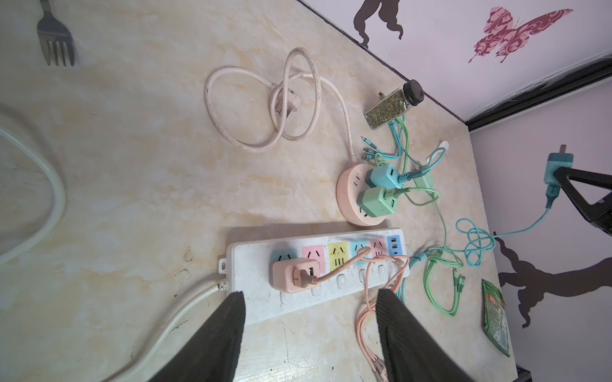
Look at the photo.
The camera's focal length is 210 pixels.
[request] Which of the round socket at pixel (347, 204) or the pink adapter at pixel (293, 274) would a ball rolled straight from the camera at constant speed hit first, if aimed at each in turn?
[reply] The pink adapter
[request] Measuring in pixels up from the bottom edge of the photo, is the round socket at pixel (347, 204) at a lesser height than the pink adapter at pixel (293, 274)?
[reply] No
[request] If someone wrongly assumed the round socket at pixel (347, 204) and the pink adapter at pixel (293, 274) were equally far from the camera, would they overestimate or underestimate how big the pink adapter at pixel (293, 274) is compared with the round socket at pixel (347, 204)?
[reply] Overestimate
